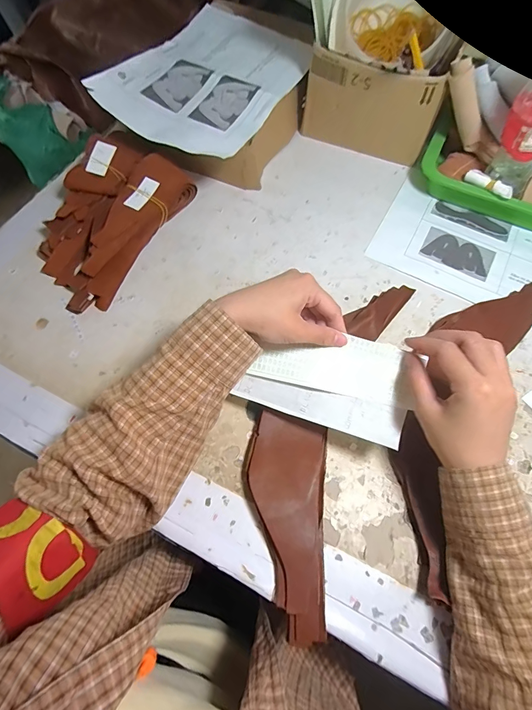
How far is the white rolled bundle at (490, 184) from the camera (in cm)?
46.5
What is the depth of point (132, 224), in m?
0.42
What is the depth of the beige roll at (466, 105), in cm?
45.9
